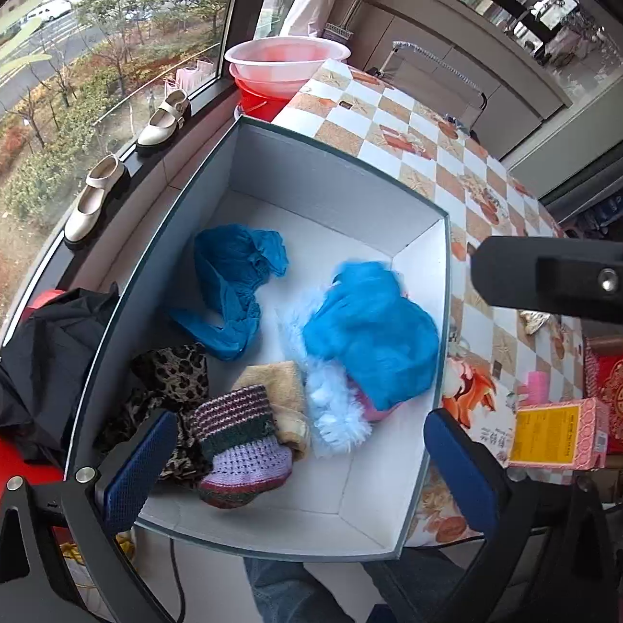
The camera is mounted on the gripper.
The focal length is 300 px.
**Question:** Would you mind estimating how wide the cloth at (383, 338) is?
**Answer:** approximately 6.0 cm

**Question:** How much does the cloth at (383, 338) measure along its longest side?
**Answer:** approximately 9.1 cm

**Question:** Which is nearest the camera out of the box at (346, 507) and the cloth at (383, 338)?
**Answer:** the cloth

